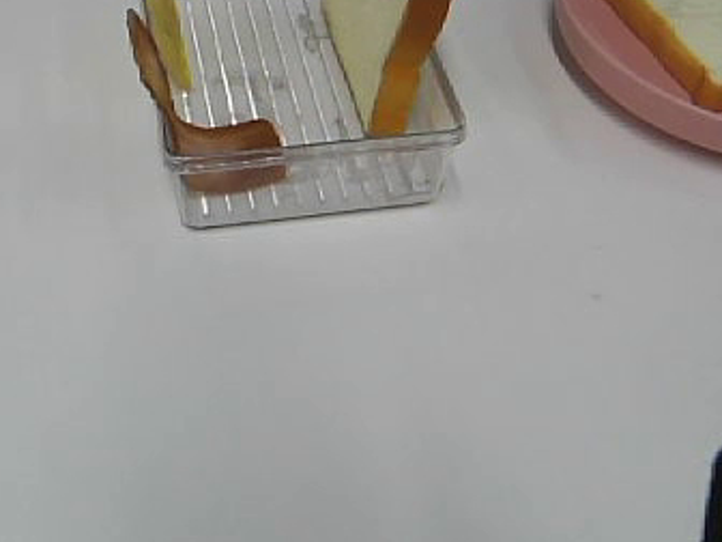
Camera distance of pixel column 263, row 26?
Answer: 57.6 cm
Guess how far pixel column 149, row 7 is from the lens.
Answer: 50.5 cm
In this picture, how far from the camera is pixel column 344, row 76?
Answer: 55.3 cm
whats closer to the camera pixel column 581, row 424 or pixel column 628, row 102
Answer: pixel column 581, row 424
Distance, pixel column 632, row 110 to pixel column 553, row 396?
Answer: 17.9 cm
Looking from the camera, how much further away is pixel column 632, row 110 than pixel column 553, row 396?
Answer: 10.6 cm
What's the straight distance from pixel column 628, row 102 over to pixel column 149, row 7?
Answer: 24.3 cm
